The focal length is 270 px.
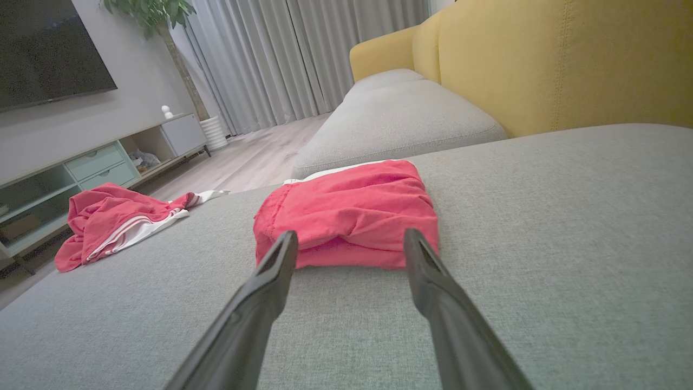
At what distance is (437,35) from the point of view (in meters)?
1.394

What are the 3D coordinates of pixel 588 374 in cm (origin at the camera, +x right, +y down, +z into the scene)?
(12.8, 8.3, 13.4)

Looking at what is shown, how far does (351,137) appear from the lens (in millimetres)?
732

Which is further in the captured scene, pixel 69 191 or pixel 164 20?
pixel 164 20

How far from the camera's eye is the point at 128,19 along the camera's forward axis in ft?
8.278

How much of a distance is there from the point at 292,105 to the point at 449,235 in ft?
12.490

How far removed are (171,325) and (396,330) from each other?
203 millimetres

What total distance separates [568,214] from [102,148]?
2603 mm

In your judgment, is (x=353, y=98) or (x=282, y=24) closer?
(x=353, y=98)

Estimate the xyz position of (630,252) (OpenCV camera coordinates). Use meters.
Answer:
(0.202, 0.025, 0.182)

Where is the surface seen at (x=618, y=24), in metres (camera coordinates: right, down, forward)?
(0.455, -0.322, 0.413)

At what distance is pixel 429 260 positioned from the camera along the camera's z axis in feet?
0.298

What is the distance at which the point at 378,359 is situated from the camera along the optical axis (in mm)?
170

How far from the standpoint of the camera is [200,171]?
8.225ft

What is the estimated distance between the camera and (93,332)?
0.262 meters

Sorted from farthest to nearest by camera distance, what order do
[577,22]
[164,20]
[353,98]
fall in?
[164,20] → [353,98] → [577,22]

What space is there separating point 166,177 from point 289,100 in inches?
72.35

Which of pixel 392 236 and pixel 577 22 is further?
pixel 577 22

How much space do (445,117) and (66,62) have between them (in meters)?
2.818

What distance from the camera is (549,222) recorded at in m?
0.224

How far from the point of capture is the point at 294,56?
3.327 metres

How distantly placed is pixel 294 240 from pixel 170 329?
0.212 metres

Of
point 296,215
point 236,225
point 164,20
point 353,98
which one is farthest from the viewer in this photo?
point 164,20
